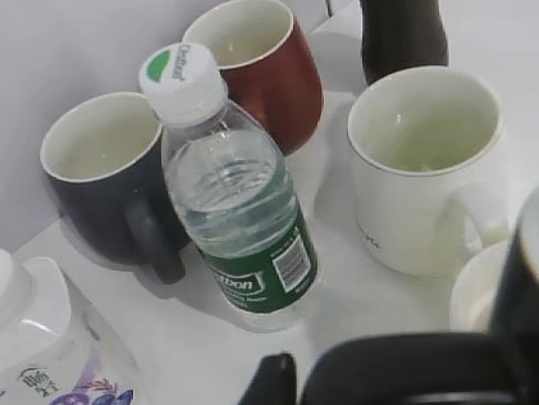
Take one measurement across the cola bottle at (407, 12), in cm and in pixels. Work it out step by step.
Real size ≈ 5.2 cm
Endpoints: (363, 15), (440, 11)
Size in the image = √((440 − 363)² + (15 − 11)²) = 77 px
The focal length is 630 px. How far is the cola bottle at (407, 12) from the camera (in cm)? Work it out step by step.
Depth = focal length × real size / size in the image = 630 × 5.2 / 77 = 42.5 cm
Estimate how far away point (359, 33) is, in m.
0.527
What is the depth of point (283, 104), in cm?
42.3
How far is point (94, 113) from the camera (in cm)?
40.2
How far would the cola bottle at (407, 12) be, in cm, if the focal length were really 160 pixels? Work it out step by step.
Depth = focal length × real size / size in the image = 160 × 5.2 / 77 = 10.8 cm
